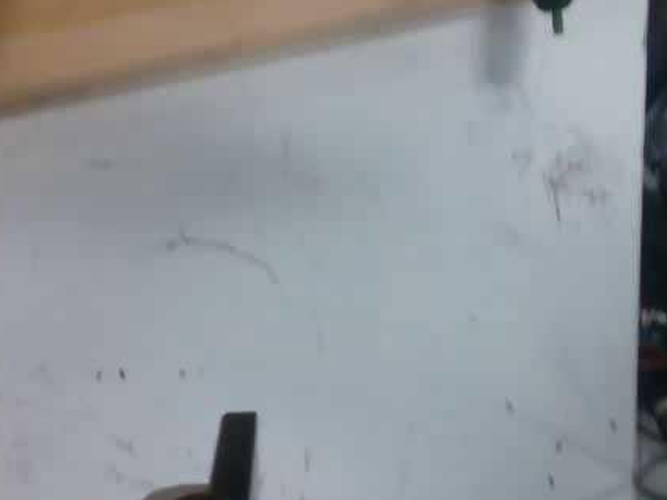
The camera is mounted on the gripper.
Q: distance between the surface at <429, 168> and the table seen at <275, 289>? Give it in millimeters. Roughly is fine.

85 millimetres.

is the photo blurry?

yes, it's blurry

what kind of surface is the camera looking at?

a scuffed white tabletop

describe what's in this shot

A blurry view of a white surface with dark scuffs and specks, a tan wood-colored strip along the top left, a dark gripper-like piece at the bottom, and dark clutter past the right edge.

